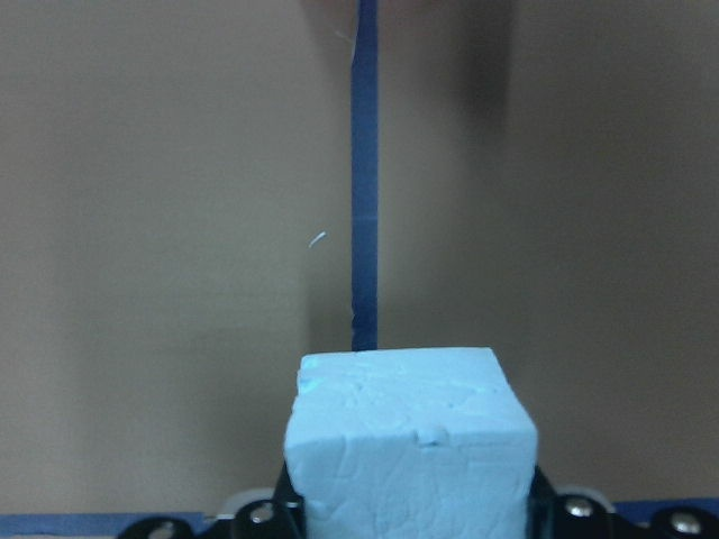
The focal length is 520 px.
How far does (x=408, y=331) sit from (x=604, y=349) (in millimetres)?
87

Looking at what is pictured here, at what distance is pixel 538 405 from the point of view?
0.229m

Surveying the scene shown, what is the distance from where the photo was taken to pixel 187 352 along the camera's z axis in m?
0.218

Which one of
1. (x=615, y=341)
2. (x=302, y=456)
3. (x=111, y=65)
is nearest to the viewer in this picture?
(x=302, y=456)

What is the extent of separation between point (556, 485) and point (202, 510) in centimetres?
15.8

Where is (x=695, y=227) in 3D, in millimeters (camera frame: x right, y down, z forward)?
(143, -18, 224)

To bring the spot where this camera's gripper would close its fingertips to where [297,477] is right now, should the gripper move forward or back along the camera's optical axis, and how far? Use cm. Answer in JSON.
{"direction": "back", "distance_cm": 3.8}

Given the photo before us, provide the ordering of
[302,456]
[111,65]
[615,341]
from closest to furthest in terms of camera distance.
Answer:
[302,456], [111,65], [615,341]

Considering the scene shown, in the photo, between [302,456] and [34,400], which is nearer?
[302,456]

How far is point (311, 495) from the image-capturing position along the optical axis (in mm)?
123

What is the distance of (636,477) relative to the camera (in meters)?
0.237

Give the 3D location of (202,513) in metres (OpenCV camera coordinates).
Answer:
(-0.070, 0.107, 0.226)

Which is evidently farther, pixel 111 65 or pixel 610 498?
pixel 610 498

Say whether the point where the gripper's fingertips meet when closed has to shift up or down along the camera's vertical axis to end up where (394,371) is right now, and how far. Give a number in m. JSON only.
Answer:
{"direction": "up", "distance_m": 0.029}

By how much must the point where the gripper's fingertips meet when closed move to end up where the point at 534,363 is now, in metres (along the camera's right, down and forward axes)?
(0.062, -0.017, 0.066)

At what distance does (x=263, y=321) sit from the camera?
0.717 feet

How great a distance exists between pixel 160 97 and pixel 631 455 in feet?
0.836

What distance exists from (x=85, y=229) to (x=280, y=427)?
11.5 cm

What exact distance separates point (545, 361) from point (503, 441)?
0.115 m

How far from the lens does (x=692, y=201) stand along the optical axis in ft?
0.729

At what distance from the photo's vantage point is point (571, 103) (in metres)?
0.214

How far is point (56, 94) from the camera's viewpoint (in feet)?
0.666

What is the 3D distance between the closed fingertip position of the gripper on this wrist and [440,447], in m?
0.043

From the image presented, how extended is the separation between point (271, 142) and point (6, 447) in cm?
17.1

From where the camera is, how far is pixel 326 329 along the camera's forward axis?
22.0cm

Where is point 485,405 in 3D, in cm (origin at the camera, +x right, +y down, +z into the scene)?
(3.0, 3.4, 13.0)

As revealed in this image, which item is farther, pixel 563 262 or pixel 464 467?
pixel 563 262
